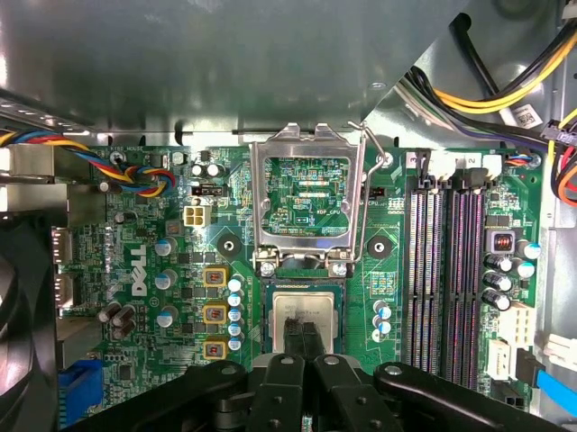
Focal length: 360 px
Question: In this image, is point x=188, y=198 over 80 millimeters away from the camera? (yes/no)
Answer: yes

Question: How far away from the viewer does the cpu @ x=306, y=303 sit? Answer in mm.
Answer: 175 millimeters

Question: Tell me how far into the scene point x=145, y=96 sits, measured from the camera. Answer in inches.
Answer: 4.8 inches

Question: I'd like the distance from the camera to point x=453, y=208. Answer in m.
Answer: 0.171 meters

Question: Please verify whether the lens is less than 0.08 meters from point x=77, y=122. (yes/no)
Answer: no

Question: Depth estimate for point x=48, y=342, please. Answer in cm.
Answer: 13.2 centimeters

